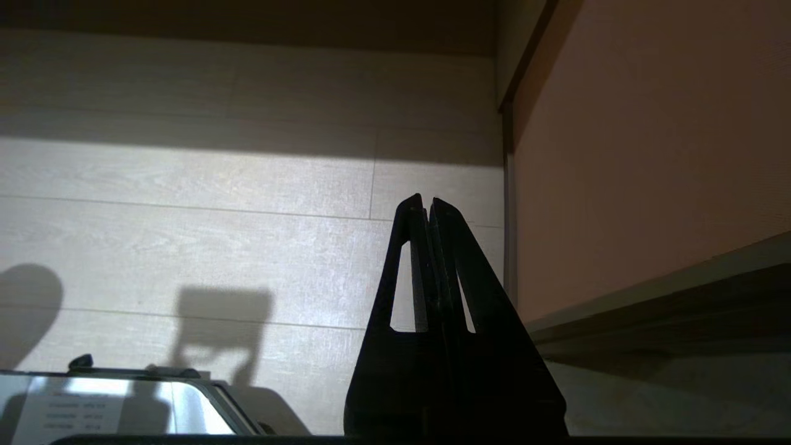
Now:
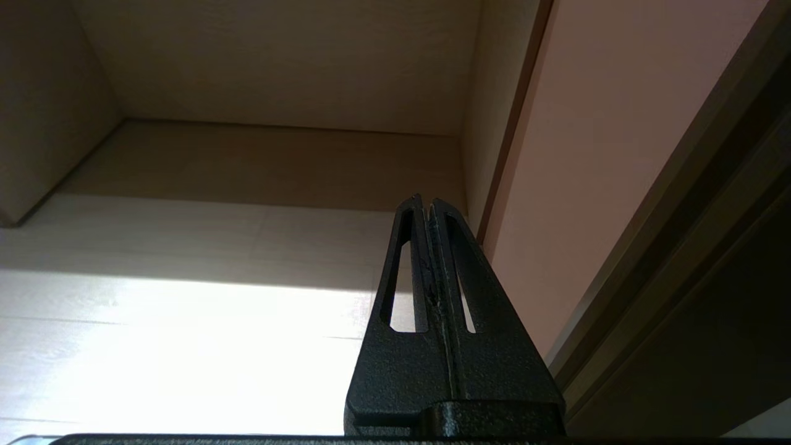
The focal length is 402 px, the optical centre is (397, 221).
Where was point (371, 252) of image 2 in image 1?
[376, 109]
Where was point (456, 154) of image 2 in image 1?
out of view
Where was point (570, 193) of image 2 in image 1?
[704, 76]
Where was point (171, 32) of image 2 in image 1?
out of view
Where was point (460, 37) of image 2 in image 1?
out of view
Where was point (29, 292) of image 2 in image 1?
out of view
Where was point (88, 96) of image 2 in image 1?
out of view
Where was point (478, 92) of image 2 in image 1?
out of view
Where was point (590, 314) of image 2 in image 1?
[705, 292]
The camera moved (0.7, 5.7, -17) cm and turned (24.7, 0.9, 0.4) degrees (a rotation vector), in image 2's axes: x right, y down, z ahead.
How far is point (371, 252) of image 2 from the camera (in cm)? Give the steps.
Same point in image 1: (376, 109)
Lens distortion: small
With the camera's turn undone = (376, 109) rotated by (-24.7, -0.9, -0.4) degrees = (370, 286)
Disparity in y = 286 - 252 = 34 px
Pixels from centre = 286 - 221 = 65 px
Depth = (focal length * move down - pixels from centre * move ahead) / disparity = (402 * 5.7 - 65 * (-17)) / 34 = (2291.4 - (-1105)) / 34 = 3396.4 / 34 = 99.9 cm
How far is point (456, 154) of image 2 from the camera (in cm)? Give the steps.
Same point in image 1: out of view, so can't triangulate
Depth by eye: about 129.0 cm
